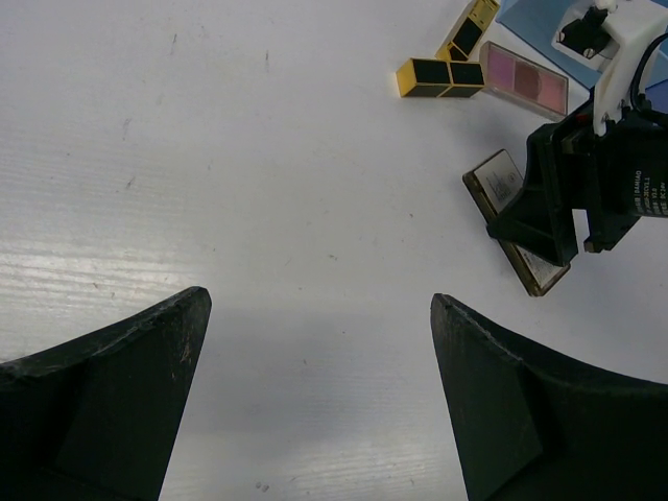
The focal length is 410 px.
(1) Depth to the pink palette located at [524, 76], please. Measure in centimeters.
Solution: 39.1 centimeters
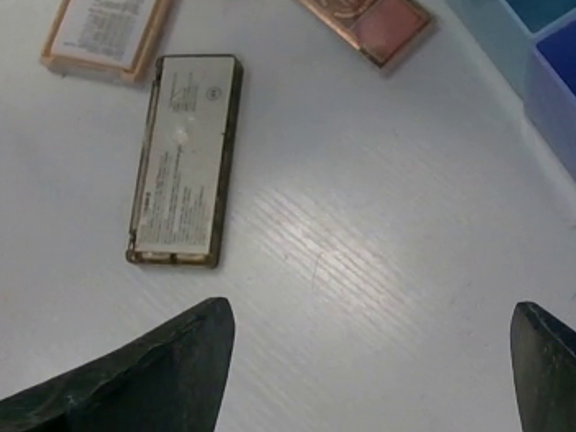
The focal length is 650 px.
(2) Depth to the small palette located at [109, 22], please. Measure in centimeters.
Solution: 43.1 centimeters
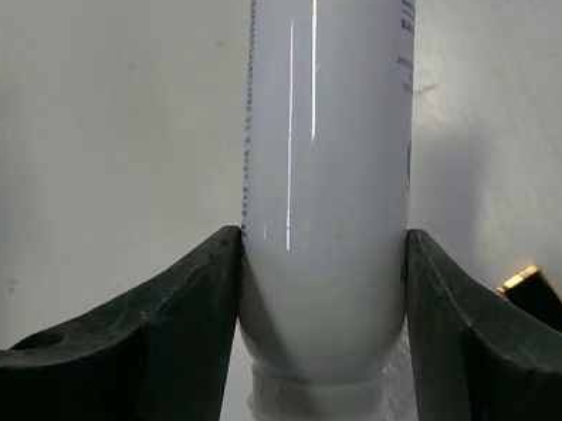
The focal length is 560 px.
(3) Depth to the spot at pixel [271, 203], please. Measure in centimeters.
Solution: 13.3 centimeters
